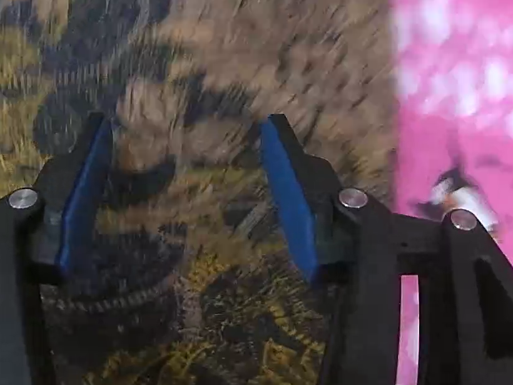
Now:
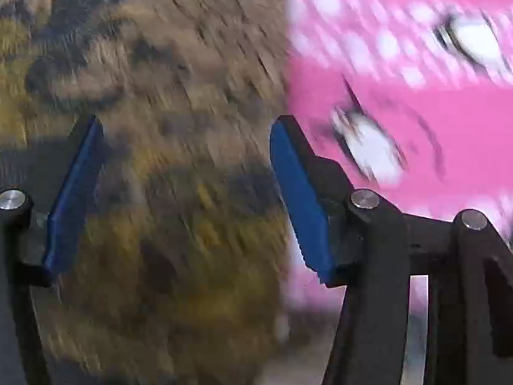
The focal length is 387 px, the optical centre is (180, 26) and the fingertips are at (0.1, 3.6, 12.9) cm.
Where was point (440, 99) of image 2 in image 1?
out of view
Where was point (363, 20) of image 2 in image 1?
[468, 43]
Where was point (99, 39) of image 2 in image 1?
[138, 80]
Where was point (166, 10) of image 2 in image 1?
[231, 29]
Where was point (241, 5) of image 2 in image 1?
[333, 21]
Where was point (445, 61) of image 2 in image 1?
out of view
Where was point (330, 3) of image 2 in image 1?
[435, 16]
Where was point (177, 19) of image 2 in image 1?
[246, 46]
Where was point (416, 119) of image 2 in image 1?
out of view
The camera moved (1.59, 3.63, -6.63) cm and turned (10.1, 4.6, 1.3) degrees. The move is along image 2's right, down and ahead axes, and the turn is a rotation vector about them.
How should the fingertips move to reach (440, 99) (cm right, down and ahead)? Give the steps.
Match in image 1: out of view, so can't triangulate
Depth ≈ 18.0 cm
Right of the camera ≈ 14.7 cm
Down from the camera ≈ 4.1 cm
From the fingertips = (right, down, depth) - fingertips = (14.7, 4.1, 18.0) - (0.1, 3.6, 12.9) = (14.6, 0.5, 5.1) cm
If I closed now, would that point be between the fingertips? no
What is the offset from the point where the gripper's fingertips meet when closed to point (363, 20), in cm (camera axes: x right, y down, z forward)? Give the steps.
Match in image 1: (468, 43)
Lens distortion: significant, but it mostly cancels in the depth
Without the rotation = (468, 43) rotated by (-10.1, -4.6, -1.3) degrees = (429, 104)
Parallax in y = 104 - 20 = 84 px
Pixels from centre = 104 - 26 = 78 px
Depth = (focal length · move down - pixels from centre · move ahead) / parallax = (387 · 3.63 - 78 · (-6.63)) / 84 = (1404.81 - (-517.14)) / 84 = 1921.95 / 84 = 22.9 cm
Right of the camera ≈ 11.8 cm
Down from the camera ≈ -0.4 cm
From the fingertips = (right, down, depth) - fingertips = (11.8, -0.4, 22.9) - (0.1, 3.6, 12.9) = (11.7, -4.0, 10.0) cm
If I closed now, would that point be between the fingertips? no
